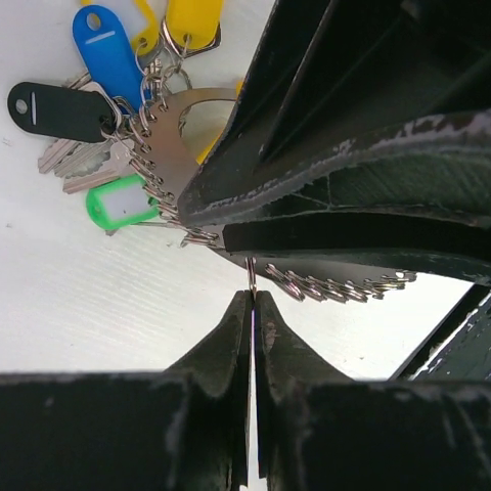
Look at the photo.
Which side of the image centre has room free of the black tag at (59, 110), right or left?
Right.
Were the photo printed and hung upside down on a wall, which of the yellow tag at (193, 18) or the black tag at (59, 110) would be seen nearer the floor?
The yellow tag.
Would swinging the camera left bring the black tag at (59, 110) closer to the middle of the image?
Yes.
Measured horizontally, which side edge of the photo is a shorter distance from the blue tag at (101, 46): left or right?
Left.
